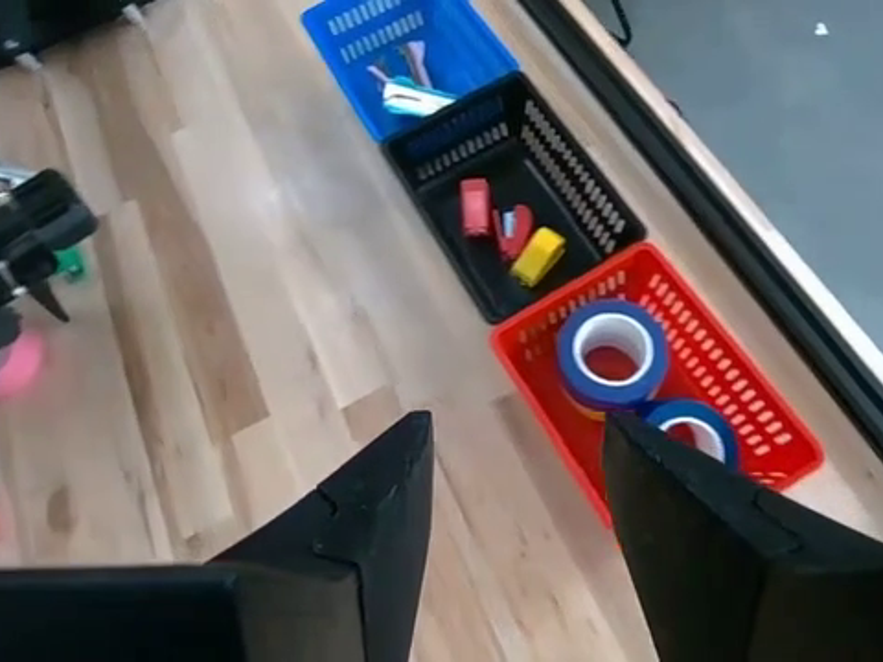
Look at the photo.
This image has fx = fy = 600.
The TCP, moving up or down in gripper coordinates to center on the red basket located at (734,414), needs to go 11.3 centimeters down.
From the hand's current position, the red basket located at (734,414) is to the right.
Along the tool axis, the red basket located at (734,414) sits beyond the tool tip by 21.4 centimeters.
